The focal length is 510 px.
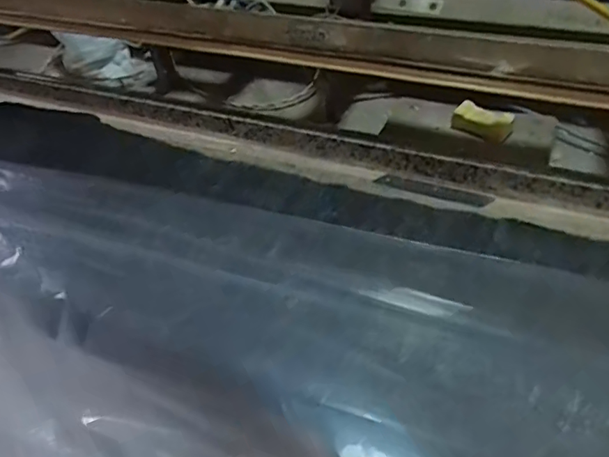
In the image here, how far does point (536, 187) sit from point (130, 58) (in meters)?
0.489

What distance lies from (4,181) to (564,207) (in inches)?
18.43

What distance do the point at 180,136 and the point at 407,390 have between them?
35.0cm

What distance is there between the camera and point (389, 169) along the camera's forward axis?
0.461 meters

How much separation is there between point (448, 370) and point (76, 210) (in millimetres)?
320

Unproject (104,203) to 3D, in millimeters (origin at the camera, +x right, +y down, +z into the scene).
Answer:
(-169, -21, 432)

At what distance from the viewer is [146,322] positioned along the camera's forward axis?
37.8cm

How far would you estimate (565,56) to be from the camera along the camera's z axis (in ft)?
1.161

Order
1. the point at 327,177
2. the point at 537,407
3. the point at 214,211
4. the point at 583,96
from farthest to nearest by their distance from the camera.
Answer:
the point at 327,177
the point at 214,211
the point at 583,96
the point at 537,407

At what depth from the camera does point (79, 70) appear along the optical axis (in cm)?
63.1

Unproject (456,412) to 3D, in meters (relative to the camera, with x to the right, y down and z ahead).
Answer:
(0.091, 0.110, 0.305)

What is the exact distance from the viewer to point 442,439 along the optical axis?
0.965ft

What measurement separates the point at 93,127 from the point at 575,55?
1.501ft

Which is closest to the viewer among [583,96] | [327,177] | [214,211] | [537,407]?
[537,407]

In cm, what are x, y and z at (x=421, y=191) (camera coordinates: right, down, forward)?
(10.3, -3.2, 45.0)

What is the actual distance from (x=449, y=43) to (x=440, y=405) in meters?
0.250

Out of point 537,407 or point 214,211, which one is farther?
point 214,211

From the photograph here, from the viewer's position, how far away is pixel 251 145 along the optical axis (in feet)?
1.658

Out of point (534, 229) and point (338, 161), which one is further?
point (338, 161)

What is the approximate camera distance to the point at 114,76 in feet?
2.095

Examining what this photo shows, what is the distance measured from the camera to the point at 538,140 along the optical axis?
454mm

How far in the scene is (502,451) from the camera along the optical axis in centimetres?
28.7
